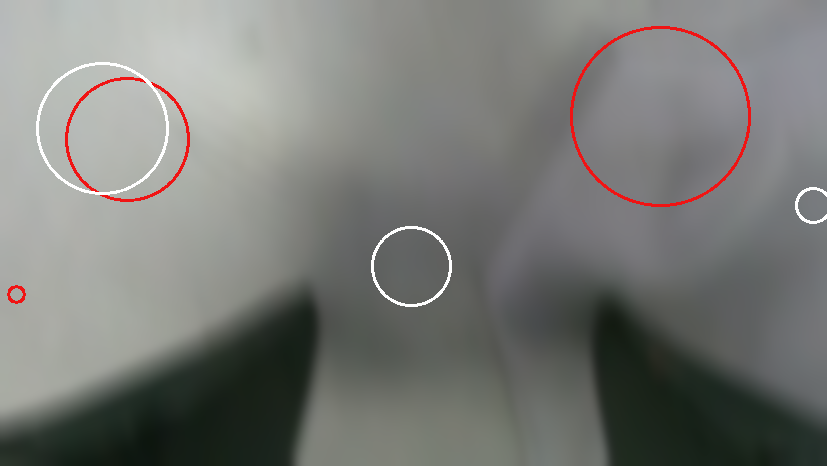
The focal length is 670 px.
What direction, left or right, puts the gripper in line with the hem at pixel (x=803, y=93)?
Looks like right.

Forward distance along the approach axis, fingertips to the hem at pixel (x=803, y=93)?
2.6 cm forward.

